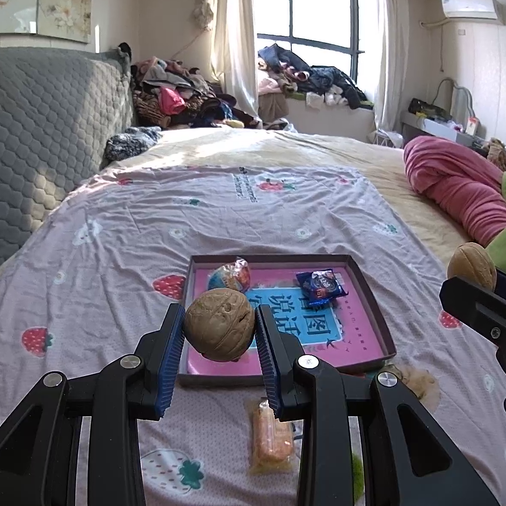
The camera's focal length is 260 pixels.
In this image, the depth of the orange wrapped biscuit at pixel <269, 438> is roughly 8.7 inches.
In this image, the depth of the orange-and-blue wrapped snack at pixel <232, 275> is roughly 15.7 inches.
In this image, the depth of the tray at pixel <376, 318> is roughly 14.1 inches.
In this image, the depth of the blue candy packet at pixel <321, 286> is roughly 16.1 inches.
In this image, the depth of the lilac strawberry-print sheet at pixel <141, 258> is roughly 19.6 inches.
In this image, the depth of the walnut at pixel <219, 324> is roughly 4.0 inches.
